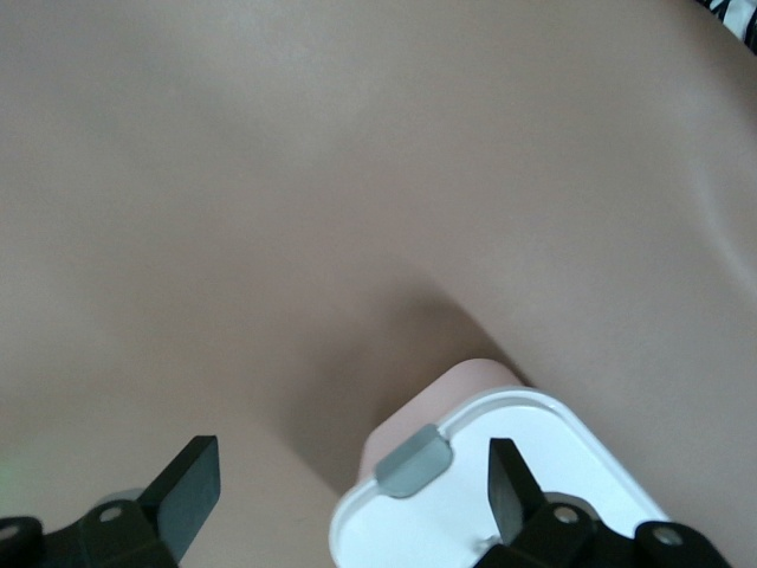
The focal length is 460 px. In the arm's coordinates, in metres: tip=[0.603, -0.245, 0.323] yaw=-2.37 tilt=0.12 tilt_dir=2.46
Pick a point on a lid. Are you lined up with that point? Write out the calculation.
Lid: pixel (438, 523)
Going straight down, the gripper lands at: (367, 283)
Gap right in the image ≈ 0.057 m
Gap up in the image ≈ -0.171 m
Image right, in the arm's axes = (cos(yaw), sin(yaw)) = (cos(-2.37), sin(-2.37)) = (-0.717, -0.697)
Image up, in the arm's axes = (-sin(yaw), cos(yaw)) = (0.697, -0.717)
Move = gap right * image right + gap up * image up = 0.057 * (-0.717, -0.697) + (-0.171) * (0.697, -0.717) = (-0.160, 0.083) m
Goal = tip + move = (0.603, -0.245) + (-0.160, 0.083) = (0.443, -0.162) m
Length of the move = sqrt((-0.160)^2 + 0.083^2) = 0.180 m
Lined up (within 0.02 m)? 0.180 >= 0.02, so no
